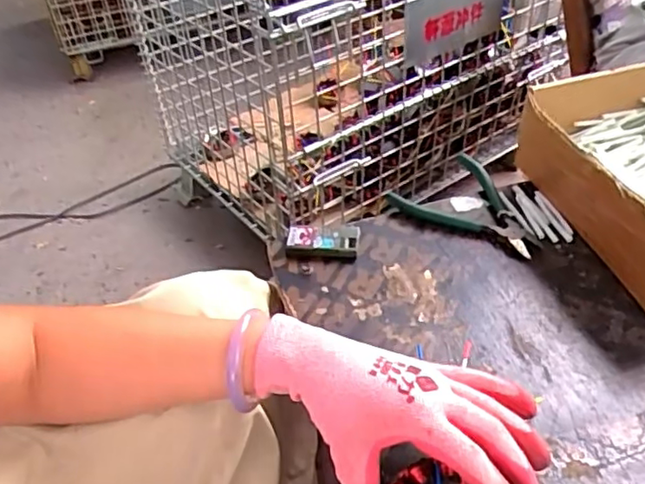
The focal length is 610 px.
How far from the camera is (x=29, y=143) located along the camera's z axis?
5.879 ft

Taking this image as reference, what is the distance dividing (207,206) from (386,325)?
1.14 metres

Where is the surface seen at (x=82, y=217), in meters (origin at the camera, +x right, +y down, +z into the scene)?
(-0.600, -0.062, 1.530)

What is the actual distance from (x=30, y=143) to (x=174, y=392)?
1.62m

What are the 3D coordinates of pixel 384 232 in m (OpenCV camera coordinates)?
(0.059, -0.009, 0.586)

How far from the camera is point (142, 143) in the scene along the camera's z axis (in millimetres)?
1783

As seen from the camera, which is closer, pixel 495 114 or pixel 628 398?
pixel 628 398

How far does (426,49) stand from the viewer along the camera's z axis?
3.672 feet

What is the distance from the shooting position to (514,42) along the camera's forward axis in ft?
4.17

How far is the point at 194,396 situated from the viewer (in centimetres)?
41.3

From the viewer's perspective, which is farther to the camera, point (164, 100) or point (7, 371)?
point (164, 100)

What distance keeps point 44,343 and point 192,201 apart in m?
1.17

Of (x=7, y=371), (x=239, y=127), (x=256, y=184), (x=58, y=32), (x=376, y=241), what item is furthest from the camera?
(x=58, y=32)

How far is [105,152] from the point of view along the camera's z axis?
69.51 inches

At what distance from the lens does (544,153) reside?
0.59 metres

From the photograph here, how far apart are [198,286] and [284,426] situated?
152mm

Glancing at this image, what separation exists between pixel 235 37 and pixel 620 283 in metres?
0.98

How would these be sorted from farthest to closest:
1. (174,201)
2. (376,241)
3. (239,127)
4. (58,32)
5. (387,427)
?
(58,32) > (174,201) > (239,127) > (376,241) > (387,427)

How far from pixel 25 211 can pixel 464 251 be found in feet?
4.64

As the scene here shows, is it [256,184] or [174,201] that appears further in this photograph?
[174,201]

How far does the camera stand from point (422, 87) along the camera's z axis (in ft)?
3.90

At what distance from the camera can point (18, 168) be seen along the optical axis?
1715 millimetres

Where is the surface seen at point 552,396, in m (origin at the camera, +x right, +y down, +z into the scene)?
(0.169, 0.114, 0.449)
